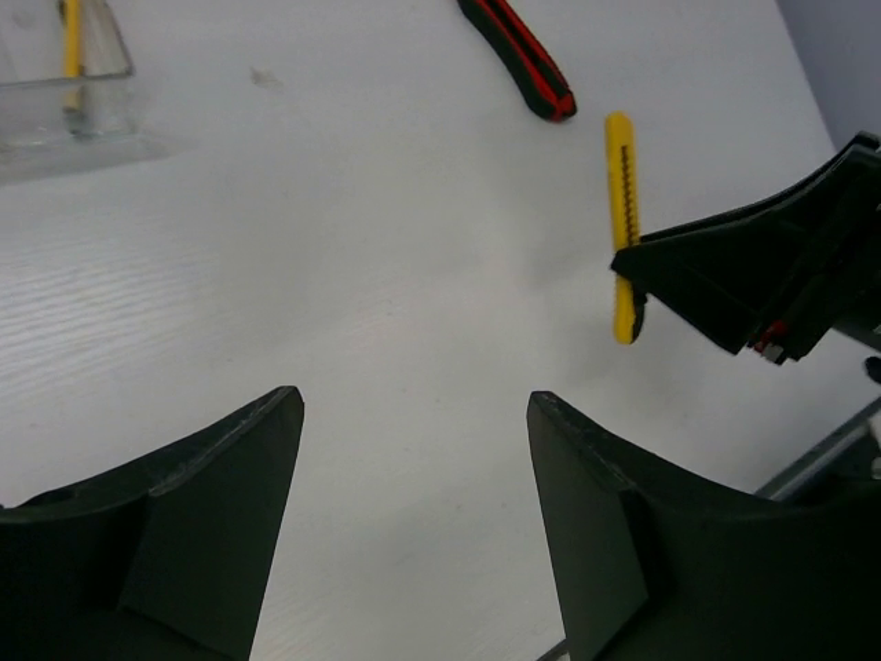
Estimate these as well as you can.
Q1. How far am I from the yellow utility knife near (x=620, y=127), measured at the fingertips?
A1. Roughly 21.1 centimetres.

